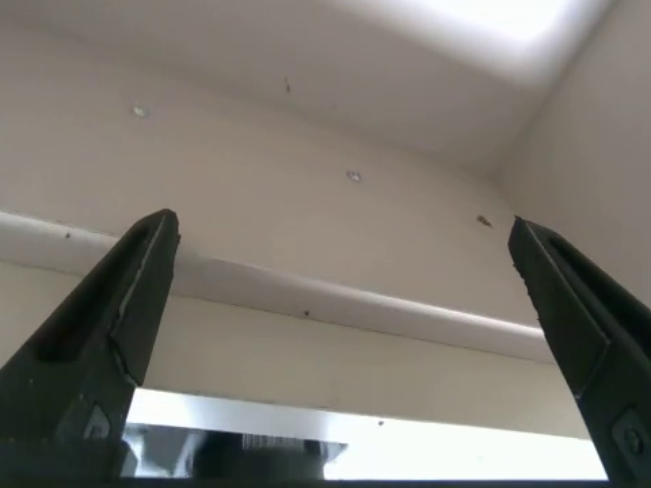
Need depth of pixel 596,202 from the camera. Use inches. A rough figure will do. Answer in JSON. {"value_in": 8}
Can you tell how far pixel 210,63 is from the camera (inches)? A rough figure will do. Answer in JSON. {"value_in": 9}
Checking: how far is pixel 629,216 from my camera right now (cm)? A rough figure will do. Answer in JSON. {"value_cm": 19}
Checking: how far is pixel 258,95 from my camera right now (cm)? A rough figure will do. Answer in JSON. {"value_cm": 25}
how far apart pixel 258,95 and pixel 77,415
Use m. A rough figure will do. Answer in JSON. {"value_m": 0.21}
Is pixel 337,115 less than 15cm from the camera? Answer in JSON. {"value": false}
